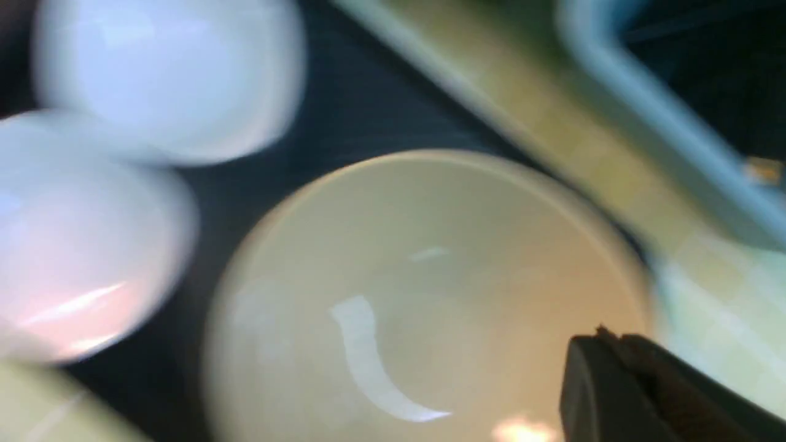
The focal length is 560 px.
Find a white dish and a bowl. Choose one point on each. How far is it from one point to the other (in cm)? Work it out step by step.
White dish: pixel (178, 68), depth ≈ 34.7 cm
Bowl: pixel (419, 280), depth ≈ 33.6 cm
Difference in the image plane ≈ 19.8 cm
Depth difference = 34.7 - 33.6 = 1.1 cm
Distance = sqrt(difference in the image plane^2 + depth difference^2) = sqrt(19.8^2 + 1.1^2) = 19.8 cm
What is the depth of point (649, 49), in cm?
38.1
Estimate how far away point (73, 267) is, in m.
0.335
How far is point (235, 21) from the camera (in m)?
0.342
